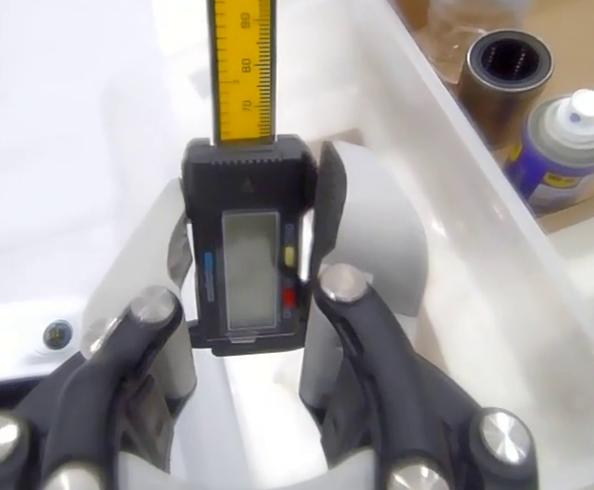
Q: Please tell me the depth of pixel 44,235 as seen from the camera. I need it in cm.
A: The depth is 125.2 cm.
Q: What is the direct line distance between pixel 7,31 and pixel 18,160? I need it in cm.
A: About 65.6 cm.
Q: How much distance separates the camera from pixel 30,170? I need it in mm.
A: That's 1342 mm.
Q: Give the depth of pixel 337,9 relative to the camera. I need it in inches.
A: Somewhere near 11.4 in.
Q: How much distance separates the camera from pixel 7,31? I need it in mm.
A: About 1598 mm from the camera.
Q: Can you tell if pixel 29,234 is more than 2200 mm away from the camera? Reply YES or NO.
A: NO
